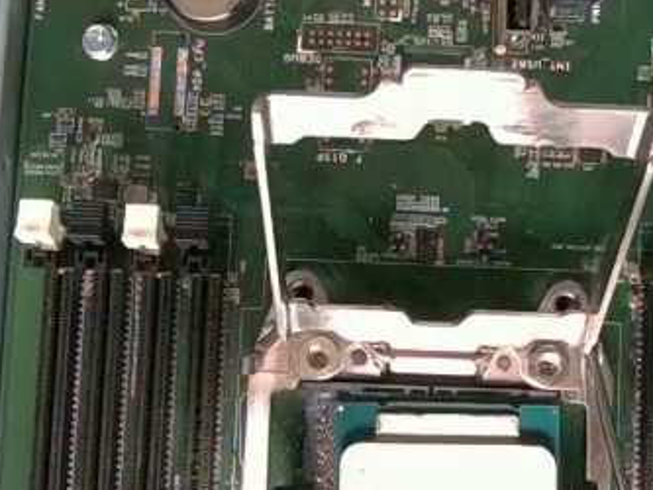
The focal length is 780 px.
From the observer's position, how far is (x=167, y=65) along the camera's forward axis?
169 mm

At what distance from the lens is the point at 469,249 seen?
164mm

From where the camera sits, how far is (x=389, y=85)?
11.0cm

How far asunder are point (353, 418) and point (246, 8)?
0.088m

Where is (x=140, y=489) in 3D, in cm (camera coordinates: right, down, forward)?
(-3.8, 5.0, 16.7)

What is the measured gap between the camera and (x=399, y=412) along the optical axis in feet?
0.518

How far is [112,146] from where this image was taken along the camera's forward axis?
0.558 feet

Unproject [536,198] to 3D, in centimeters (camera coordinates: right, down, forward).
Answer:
(4.5, -1.0, 16.3)

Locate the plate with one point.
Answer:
(455, 108)

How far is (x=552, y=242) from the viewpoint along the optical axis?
0.533 feet

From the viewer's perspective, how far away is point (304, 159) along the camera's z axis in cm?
16.7

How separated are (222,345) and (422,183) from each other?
0.054 metres

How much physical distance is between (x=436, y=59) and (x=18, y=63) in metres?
0.090

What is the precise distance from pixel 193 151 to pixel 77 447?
0.066 meters

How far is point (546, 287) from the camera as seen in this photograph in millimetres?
162
